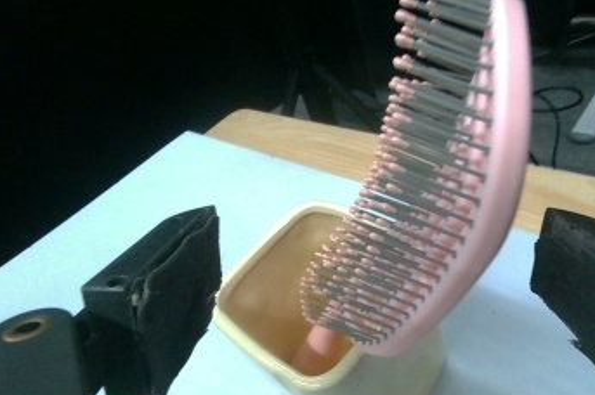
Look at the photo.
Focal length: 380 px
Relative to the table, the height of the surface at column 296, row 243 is 9.1 centimeters.
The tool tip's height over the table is 15.6 centimeters.
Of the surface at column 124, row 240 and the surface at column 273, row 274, the surface at column 124, row 240 is lower.
